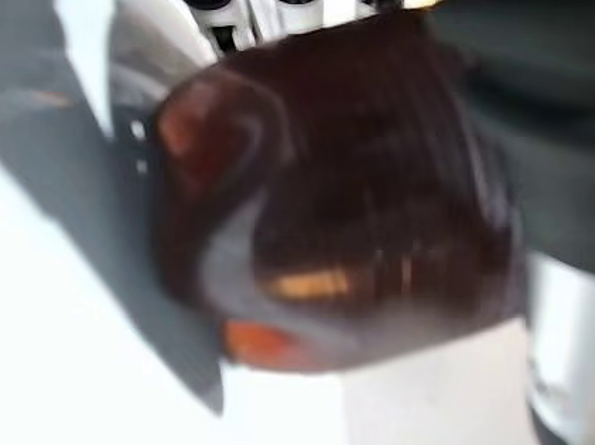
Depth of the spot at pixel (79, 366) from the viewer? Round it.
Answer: That's 0.07 m.
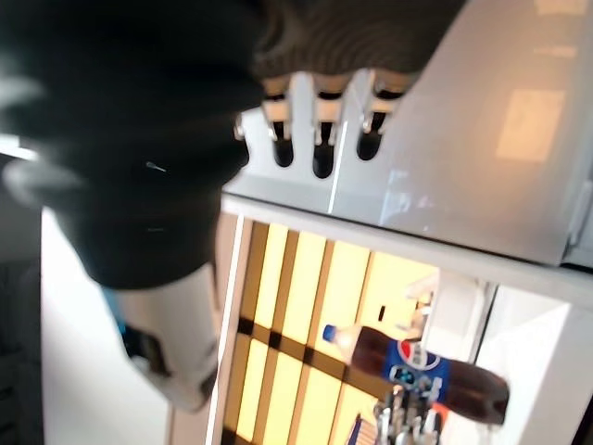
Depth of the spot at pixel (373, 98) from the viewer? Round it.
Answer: That's 0.13 m.
